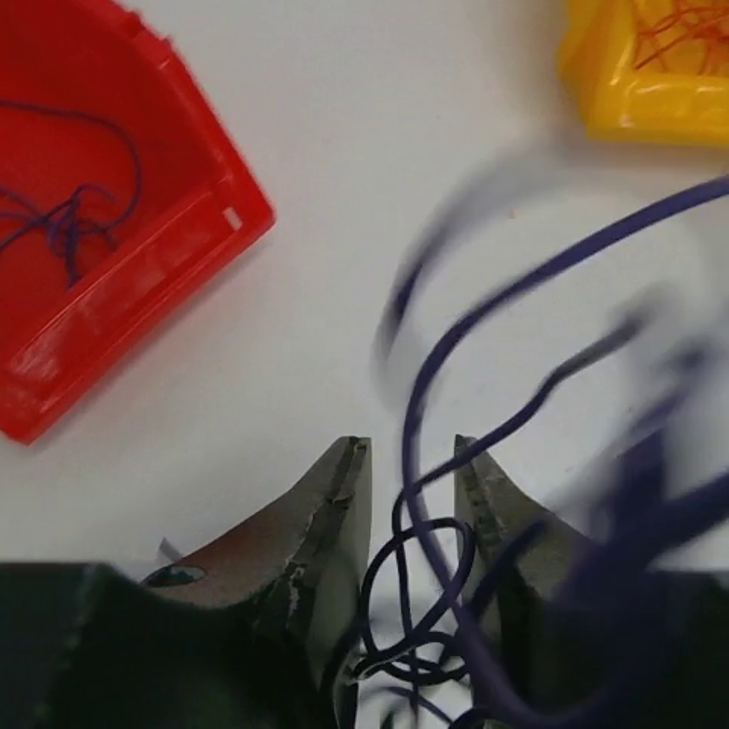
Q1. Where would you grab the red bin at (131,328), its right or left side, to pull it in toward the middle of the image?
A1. Right

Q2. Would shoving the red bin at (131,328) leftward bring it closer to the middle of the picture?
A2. No

